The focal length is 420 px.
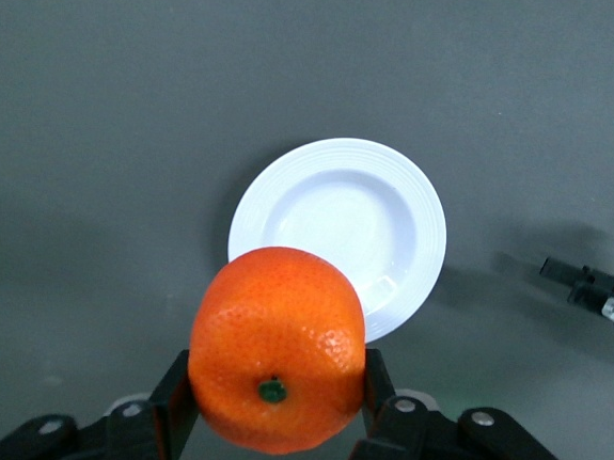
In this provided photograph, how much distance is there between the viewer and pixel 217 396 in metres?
0.127

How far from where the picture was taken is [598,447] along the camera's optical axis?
0.573 meters

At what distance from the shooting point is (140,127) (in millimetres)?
386

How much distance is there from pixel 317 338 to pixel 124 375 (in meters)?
0.403

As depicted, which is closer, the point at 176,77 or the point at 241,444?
the point at 241,444

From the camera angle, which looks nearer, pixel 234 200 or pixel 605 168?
pixel 234 200

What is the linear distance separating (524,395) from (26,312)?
23.37 inches

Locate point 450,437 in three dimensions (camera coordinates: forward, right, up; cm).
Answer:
(10.8, 3.8, -5.4)

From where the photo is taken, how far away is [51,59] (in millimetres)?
361

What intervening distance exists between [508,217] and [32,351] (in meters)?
0.534

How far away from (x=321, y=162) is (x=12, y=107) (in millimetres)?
283

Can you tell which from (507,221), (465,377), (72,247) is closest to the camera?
(72,247)

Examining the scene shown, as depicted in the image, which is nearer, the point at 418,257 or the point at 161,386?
the point at 161,386

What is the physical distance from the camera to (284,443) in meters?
0.131

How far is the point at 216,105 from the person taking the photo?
391 millimetres

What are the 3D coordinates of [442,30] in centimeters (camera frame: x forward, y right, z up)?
(40.2, 13.3, 19.6)

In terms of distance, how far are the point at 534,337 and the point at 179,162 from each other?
1.530 feet

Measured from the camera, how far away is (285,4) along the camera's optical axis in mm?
376

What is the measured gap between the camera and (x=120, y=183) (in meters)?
0.397

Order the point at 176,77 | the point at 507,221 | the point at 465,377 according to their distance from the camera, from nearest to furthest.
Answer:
the point at 176,77 → the point at 507,221 → the point at 465,377

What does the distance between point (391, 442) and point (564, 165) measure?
18.36 inches

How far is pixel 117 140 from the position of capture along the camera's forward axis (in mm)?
387

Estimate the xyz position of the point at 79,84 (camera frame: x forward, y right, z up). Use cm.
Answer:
(36.9, -20.4, 13.1)
